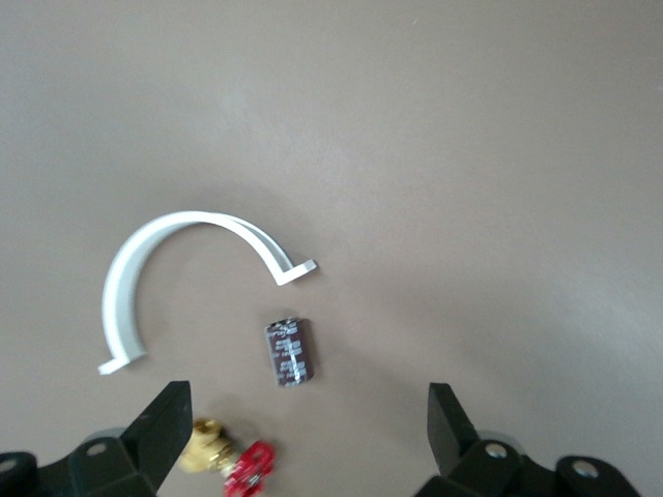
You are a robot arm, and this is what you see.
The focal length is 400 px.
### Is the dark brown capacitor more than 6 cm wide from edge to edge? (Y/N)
N

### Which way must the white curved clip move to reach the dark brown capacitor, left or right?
right

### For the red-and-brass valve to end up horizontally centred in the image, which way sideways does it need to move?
right

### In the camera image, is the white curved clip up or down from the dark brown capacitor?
up

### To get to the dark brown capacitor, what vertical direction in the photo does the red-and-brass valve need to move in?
up

